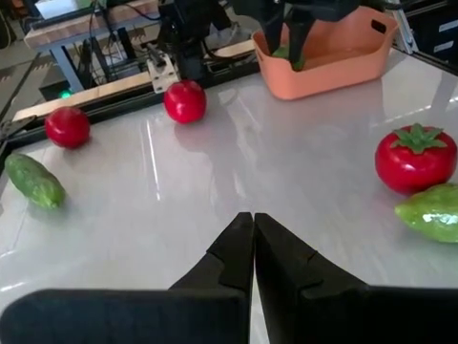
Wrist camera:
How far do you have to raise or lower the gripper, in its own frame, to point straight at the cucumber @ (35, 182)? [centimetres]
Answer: 8.9 centimetres down
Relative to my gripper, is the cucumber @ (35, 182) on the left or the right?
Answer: left
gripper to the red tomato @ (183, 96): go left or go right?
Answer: left
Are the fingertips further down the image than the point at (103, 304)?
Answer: no
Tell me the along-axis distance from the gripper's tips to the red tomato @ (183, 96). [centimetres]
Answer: roughly 38.6 centimetres
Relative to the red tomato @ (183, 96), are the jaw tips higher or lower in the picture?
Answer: lower
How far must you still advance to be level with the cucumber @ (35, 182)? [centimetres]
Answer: roughly 27.2 centimetres
